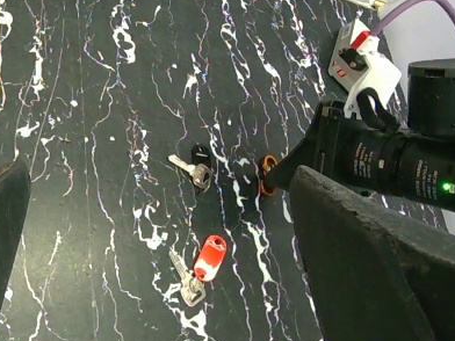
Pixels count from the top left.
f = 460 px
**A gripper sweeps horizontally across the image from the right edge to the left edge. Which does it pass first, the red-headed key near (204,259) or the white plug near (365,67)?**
the white plug

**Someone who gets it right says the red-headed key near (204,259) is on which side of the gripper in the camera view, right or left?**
right

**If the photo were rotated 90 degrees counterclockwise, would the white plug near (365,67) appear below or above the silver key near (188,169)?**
above

